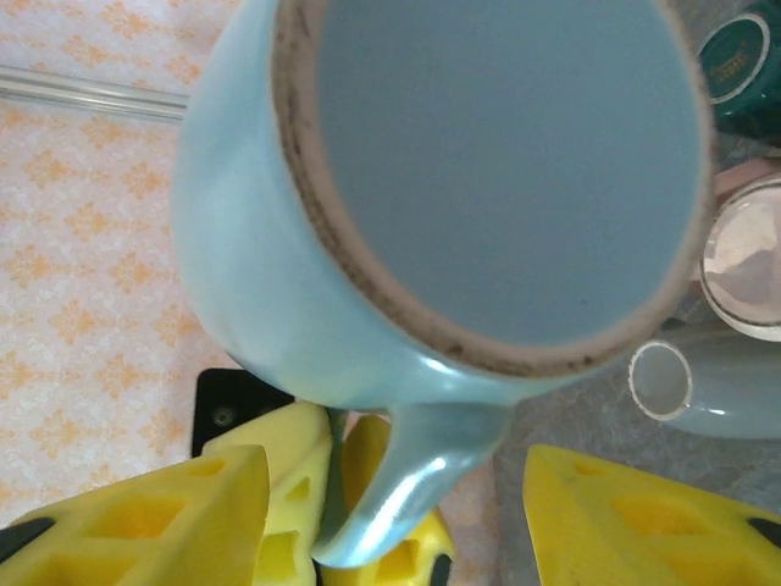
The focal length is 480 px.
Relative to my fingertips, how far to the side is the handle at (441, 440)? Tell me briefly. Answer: To be in line with the handle at (441, 440), the fingertips should slide 0.6 cm right.
